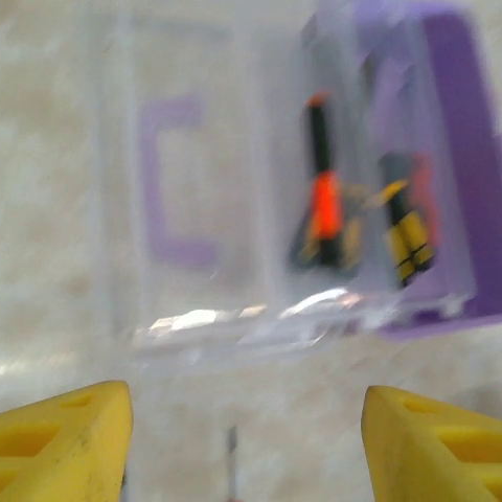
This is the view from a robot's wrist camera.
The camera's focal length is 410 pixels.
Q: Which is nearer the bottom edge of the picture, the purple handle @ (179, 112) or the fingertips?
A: the fingertips
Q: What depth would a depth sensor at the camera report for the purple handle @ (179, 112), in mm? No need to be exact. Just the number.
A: 324
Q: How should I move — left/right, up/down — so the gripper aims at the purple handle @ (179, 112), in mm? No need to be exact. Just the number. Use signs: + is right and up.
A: -55, 30
